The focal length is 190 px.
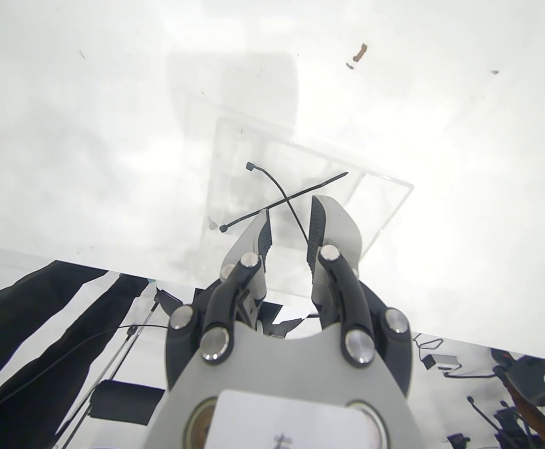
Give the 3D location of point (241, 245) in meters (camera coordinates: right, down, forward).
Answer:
(-0.024, 0.018, 0.095)

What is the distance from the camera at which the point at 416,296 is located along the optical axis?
0.20 m

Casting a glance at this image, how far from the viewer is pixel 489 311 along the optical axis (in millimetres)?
214

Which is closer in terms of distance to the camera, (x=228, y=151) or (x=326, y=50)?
(x=326, y=50)

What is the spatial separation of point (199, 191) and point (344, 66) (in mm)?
116

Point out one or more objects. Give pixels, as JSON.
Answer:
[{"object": "clear tray", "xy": [390, 179]}]

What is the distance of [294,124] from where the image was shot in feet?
0.37

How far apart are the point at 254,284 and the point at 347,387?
0.152 feet

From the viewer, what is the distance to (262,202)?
5.45 inches

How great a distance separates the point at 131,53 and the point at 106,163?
0.221 ft

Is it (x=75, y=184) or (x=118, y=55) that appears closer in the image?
(x=118, y=55)

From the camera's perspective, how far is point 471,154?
0.13 m

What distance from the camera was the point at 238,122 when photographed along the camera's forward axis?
0.11 meters

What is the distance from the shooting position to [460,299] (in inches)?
7.96

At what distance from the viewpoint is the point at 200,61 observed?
9.7 centimetres

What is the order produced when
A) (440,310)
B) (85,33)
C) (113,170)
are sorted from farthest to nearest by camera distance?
(440,310) > (113,170) > (85,33)

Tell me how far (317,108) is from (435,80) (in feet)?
0.22

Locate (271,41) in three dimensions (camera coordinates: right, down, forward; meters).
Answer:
(-0.009, -0.084, 0.094)
